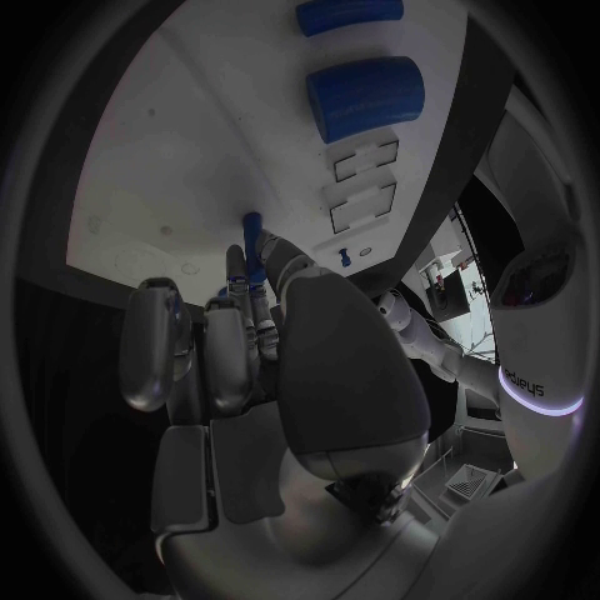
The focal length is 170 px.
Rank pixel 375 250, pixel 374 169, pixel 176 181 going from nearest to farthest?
pixel 176 181
pixel 374 169
pixel 375 250

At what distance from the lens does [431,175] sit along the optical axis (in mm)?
140

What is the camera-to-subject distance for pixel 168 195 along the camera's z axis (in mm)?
84

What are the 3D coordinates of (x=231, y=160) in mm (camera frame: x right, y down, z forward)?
(-39, -67, 85)

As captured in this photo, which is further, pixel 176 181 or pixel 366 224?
pixel 366 224

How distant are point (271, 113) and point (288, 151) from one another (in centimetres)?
2.8

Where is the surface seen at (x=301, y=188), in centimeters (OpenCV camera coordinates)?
(0.5, -7.7, 13.3)

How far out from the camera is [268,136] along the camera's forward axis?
88 mm

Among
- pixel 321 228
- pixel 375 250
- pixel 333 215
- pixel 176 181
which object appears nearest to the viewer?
pixel 176 181

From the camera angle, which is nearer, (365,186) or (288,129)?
(288,129)

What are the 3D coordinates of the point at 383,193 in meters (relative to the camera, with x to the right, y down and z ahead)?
(0.080, -0.077, 0.130)

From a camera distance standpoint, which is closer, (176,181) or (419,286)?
(176,181)

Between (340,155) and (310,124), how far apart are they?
28 millimetres

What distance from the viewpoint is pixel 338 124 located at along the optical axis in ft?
0.20

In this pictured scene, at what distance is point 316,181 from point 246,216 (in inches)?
2.51

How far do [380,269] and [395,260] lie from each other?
0.04m

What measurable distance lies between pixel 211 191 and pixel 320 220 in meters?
0.12

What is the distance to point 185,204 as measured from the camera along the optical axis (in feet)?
0.32

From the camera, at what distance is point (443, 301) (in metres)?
1.34

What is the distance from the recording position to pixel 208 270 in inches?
7.56

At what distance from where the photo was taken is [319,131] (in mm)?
77

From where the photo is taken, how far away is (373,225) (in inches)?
7.97

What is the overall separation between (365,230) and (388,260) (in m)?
0.19
